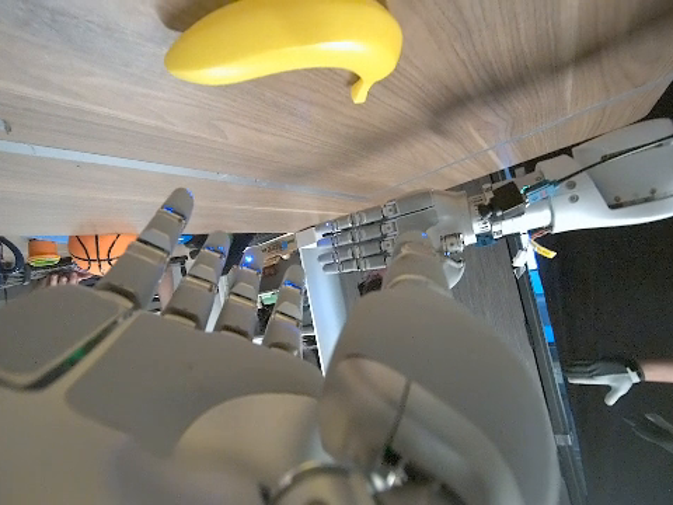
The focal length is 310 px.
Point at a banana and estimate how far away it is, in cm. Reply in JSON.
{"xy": [281, 46], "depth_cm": 17.3}
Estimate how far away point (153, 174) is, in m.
0.357
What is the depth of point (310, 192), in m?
0.572
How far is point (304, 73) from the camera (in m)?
0.245
